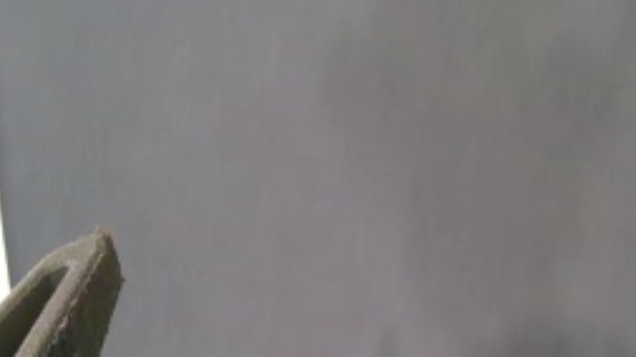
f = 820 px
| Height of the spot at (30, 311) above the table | 0.300 meters |
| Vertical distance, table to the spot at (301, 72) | 0.000 meters |
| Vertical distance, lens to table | 0.393 meters |
